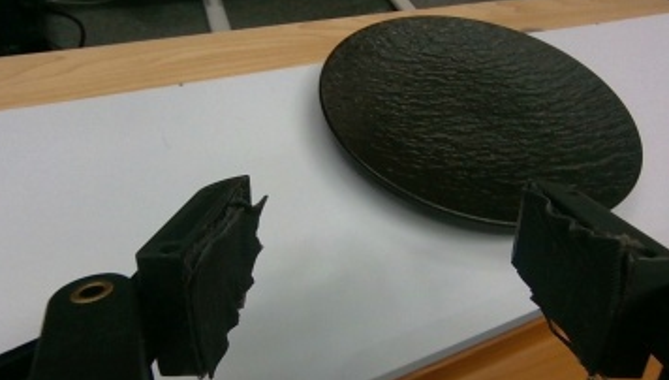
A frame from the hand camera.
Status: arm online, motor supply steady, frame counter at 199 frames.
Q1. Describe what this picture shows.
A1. A black oval-looking plate with a rippled surface sits on a white surface with wood-coloured edges, with two dark gripper fingers in the foreground.

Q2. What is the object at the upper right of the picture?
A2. A dark, textured plate

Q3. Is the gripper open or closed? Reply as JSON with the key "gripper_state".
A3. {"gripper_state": "open"}

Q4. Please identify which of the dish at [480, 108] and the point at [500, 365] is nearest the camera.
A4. point at [500, 365]

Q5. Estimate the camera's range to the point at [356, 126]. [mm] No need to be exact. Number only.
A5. 246

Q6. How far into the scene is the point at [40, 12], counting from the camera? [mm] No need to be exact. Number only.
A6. 1385

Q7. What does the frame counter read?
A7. 199 frames

